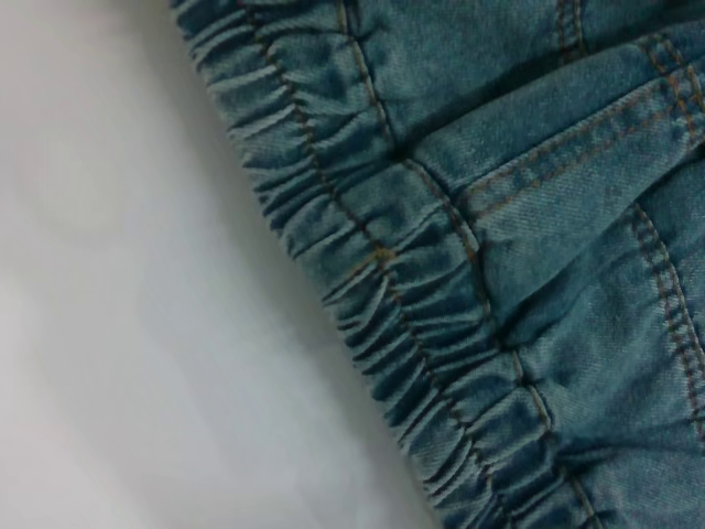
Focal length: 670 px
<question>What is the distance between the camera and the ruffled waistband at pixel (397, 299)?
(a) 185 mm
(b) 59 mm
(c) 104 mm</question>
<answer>a</answer>
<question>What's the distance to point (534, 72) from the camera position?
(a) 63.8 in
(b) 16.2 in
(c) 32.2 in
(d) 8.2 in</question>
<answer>d</answer>
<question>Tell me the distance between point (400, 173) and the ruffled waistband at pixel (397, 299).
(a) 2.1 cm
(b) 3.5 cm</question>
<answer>b</answer>
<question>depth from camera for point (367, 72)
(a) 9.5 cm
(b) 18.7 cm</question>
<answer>b</answer>
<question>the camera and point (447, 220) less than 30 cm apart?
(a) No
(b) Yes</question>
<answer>b</answer>
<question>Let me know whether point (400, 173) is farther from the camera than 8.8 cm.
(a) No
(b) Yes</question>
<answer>b</answer>
